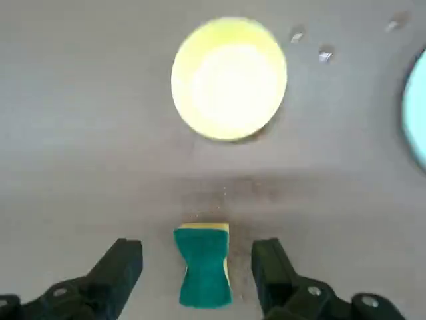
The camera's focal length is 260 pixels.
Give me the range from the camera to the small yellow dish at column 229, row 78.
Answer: 30 cm
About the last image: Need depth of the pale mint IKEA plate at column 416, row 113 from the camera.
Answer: 26 cm
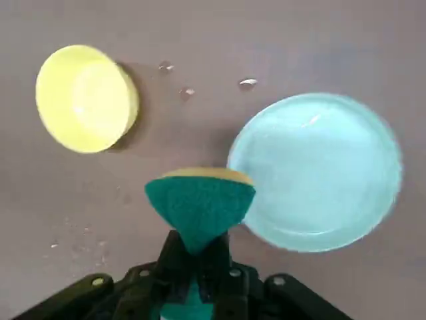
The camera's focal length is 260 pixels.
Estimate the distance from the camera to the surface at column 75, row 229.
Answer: 39 cm
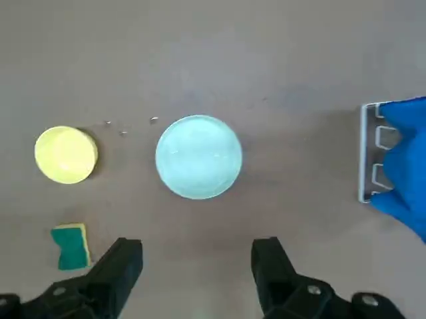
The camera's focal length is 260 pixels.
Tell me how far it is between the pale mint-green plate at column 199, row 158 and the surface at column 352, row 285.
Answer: 52 cm
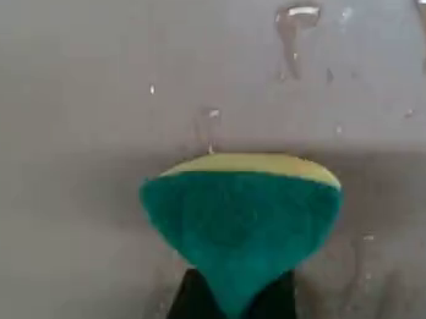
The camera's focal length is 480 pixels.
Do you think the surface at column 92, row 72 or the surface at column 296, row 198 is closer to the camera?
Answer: The surface at column 296, row 198
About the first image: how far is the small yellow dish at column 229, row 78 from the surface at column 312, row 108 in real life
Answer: 10 cm
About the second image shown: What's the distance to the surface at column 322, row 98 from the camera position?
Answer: 27 cm
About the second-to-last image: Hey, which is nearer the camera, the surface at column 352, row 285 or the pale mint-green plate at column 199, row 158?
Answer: The pale mint-green plate at column 199, row 158
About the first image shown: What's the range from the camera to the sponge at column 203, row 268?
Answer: 30 cm
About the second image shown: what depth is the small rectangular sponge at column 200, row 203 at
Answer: 13 cm
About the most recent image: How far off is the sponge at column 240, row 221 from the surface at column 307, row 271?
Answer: 6 cm
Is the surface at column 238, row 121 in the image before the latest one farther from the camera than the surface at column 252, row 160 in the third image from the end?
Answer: Yes
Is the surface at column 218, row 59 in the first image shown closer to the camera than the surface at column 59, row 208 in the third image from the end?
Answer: Yes
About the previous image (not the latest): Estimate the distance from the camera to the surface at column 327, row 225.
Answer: 62 cm
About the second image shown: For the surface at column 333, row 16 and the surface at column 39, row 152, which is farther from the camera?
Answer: The surface at column 39, row 152
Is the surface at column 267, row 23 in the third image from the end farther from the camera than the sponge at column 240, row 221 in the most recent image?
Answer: Yes
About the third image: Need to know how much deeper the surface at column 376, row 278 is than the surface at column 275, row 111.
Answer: 10 cm
